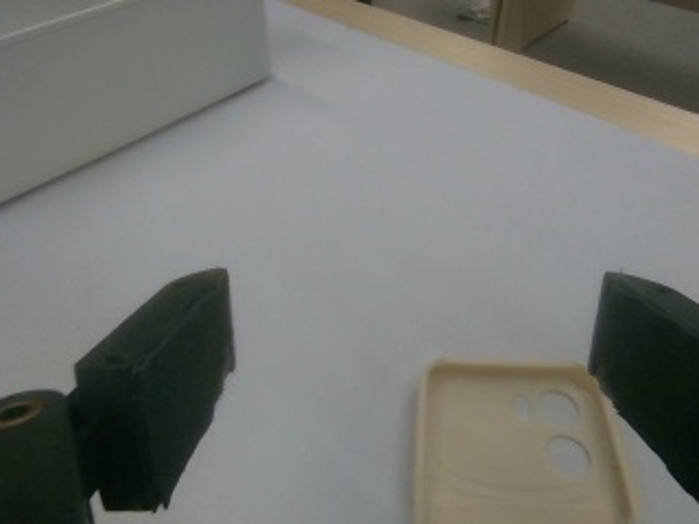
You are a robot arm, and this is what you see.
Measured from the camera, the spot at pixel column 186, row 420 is 77 mm away.
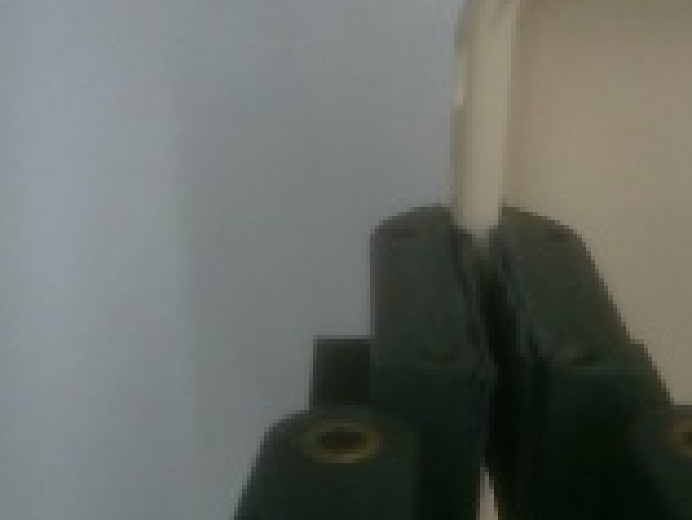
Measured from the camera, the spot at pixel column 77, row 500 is 164 mm away.
